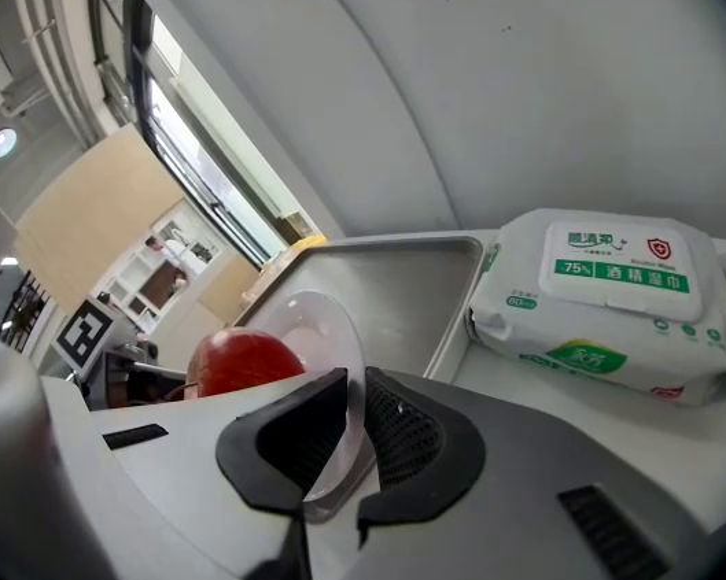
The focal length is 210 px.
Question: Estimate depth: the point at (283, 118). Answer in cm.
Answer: around 33 cm

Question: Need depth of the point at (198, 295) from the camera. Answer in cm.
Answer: around 106 cm

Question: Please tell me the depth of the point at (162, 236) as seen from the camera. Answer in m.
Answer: around 0.93 m

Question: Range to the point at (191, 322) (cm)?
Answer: around 104 cm

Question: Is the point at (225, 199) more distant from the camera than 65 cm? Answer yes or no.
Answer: yes

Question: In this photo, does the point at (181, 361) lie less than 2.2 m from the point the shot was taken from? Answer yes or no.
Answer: yes

